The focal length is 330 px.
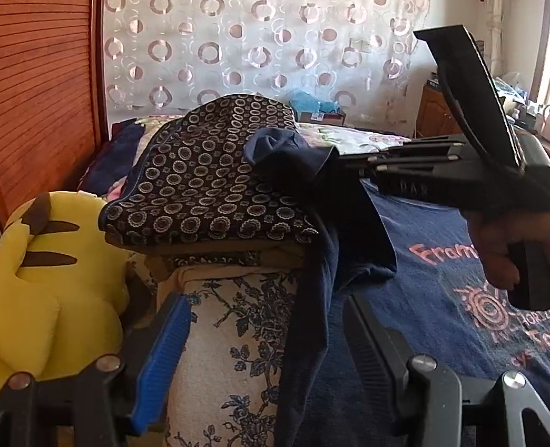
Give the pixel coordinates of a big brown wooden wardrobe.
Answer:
[7, 67]

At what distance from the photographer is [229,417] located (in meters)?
0.179

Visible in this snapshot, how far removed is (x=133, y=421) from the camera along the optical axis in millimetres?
59

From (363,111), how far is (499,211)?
221.2cm

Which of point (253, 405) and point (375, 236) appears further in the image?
point (375, 236)

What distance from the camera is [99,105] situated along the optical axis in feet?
3.467

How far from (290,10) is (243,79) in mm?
561

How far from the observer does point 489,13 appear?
5.083ft

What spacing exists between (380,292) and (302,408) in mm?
138

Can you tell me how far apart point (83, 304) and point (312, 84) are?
203.5cm

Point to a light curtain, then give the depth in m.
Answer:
(261, 8), 1.700 m

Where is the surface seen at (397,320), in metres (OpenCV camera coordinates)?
(0.105, 0.083, 0.255)

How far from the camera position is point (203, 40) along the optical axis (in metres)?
1.763

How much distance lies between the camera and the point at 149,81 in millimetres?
1854

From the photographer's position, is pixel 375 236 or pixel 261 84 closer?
pixel 375 236

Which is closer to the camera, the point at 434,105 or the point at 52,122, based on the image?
the point at 52,122

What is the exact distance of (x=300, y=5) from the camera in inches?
67.46

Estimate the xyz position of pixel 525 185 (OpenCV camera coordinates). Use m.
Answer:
(0.138, -0.020, 0.139)

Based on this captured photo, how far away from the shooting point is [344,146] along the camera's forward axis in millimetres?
1353
